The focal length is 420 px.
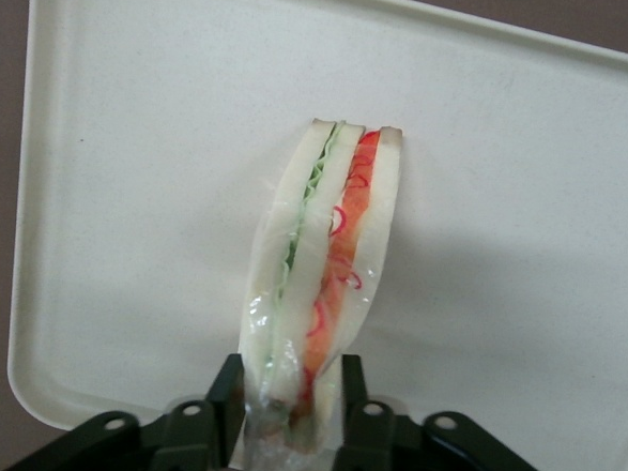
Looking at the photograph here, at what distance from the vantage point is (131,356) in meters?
0.24

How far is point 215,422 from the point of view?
0.376 ft

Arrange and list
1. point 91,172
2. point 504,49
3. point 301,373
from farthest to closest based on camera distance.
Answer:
point 91,172, point 504,49, point 301,373

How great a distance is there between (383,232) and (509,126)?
103 mm

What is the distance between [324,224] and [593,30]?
163 mm

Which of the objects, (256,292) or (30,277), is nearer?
(256,292)

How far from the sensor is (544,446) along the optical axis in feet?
0.78

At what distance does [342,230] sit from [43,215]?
0.18 meters

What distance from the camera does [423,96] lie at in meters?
0.20

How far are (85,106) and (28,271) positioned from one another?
98mm

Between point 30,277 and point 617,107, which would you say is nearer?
point 617,107

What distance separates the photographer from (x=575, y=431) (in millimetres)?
234

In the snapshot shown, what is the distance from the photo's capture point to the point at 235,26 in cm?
20.4

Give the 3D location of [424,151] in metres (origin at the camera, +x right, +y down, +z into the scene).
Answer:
(0.056, -0.042, 0.209)

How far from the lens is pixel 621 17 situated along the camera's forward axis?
190mm

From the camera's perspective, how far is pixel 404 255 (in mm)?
220

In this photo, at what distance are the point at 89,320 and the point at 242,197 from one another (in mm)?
117

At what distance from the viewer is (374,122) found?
0.21m

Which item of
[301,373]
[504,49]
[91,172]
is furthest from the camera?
[91,172]

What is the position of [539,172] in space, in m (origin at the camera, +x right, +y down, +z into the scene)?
(0.115, -0.032, 0.207)

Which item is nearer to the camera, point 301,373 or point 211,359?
point 301,373

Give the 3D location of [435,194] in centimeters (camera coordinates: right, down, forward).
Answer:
(6.3, -2.1, 21.3)
